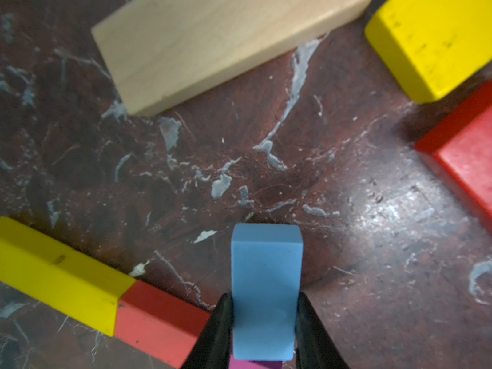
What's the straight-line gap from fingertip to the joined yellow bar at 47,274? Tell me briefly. The distance separating the joined yellow bar at 47,274 from the fingertips is 11.8cm.
